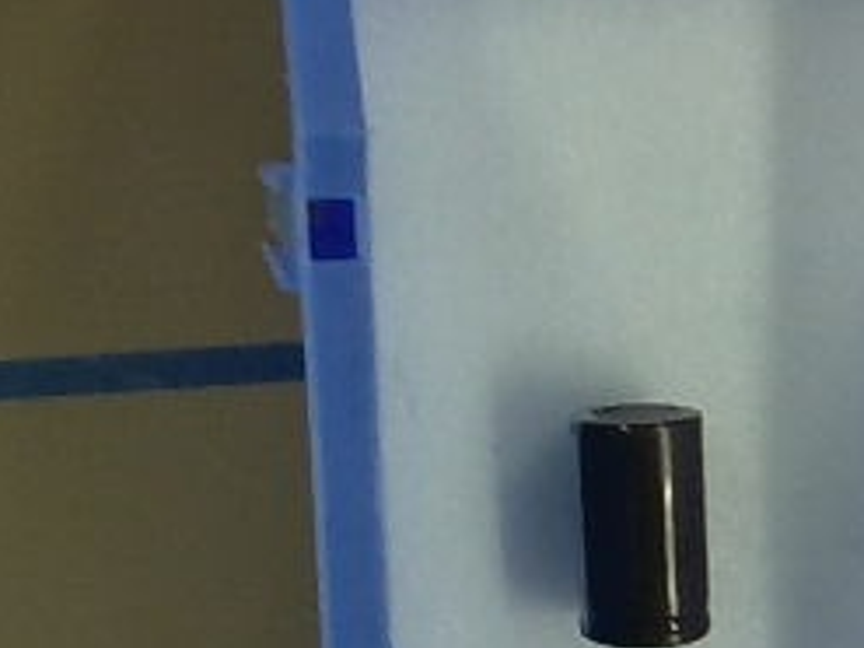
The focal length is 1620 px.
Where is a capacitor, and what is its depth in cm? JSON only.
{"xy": [641, 453], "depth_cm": 37.6}
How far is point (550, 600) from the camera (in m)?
0.41
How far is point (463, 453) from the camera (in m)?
0.41
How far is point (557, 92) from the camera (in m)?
0.40
